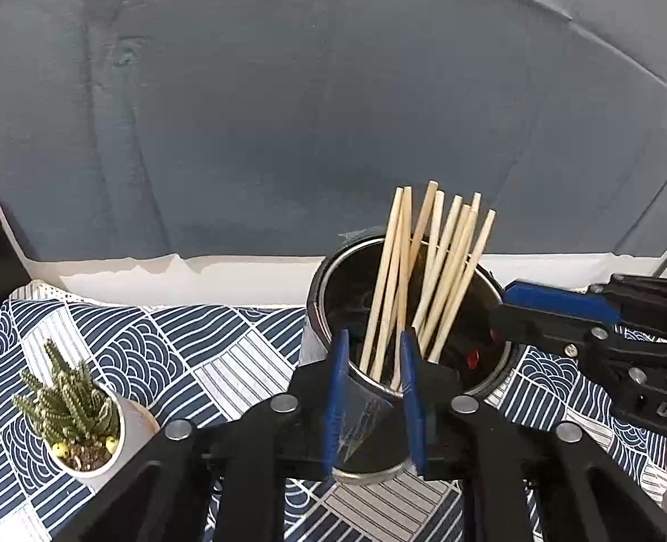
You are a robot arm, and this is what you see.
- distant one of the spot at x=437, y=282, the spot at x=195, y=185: The spot at x=195, y=185.
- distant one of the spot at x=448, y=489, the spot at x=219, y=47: The spot at x=448, y=489.
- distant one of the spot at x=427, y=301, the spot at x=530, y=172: The spot at x=530, y=172.
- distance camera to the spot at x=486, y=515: 0.046 metres.
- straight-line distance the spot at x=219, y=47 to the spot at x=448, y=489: 0.386 metres.
